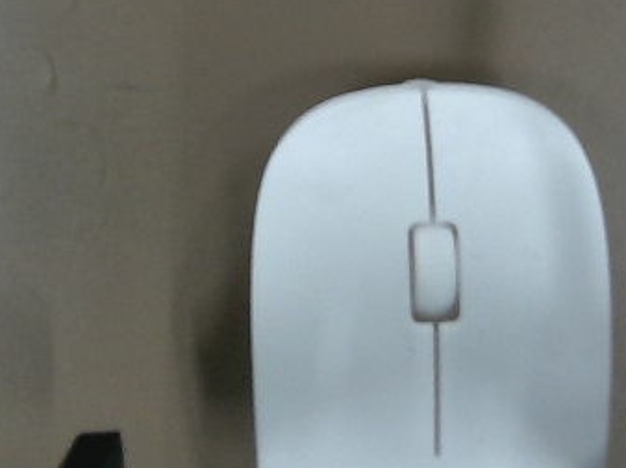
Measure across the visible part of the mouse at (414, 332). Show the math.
Real span ≈ 5.8 cm
Endpoints: (250, 332), (610, 332)
Apparent span = 610 - 250 = 360 px
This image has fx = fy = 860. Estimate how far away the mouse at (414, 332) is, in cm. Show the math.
Depth = focal length · real span / apparent span = 860 · 5.8 / 360 = 13.9 cm
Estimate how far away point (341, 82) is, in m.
0.147
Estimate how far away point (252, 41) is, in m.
0.145
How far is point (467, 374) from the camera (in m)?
0.137
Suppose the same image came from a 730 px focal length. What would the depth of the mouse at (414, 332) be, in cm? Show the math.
Depth = focal length · real span / apparent span = 730 · 5.8 / 360 = 11.8 cm
